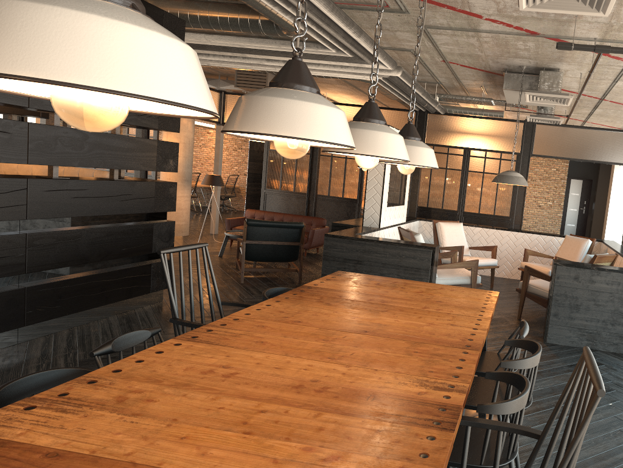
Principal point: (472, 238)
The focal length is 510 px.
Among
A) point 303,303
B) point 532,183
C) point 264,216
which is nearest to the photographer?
point 303,303

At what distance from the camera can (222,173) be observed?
14856 mm

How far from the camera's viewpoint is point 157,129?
15.4ft

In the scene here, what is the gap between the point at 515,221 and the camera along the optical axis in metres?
9.22

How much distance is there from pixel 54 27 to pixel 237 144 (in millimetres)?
15621

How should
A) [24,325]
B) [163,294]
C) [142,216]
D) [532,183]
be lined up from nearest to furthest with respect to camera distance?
[24,325], [142,216], [163,294], [532,183]

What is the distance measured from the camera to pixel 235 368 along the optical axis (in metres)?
1.71

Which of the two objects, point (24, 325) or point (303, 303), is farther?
point (24, 325)

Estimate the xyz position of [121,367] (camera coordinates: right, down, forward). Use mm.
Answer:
(-1124, 412, 1624)

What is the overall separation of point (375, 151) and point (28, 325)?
136 inches

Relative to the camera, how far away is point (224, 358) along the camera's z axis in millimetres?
1794

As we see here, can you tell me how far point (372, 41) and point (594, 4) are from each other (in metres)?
2.49

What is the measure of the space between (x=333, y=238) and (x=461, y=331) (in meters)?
3.18

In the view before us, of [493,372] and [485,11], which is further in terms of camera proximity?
[485,11]

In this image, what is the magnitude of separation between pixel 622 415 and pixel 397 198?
14.7ft

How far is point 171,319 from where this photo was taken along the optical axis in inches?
93.7

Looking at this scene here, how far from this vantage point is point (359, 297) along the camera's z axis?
2.89 metres

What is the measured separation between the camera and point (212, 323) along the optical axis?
215 cm

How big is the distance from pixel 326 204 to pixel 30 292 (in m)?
7.14

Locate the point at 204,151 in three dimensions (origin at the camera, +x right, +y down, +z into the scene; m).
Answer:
(-7.85, -2.57, 14.86)

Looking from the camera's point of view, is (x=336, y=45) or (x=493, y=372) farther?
(x=336, y=45)

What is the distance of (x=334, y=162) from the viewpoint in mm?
10594

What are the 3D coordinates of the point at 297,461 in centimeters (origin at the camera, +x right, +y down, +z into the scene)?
(-42, 53, 121)
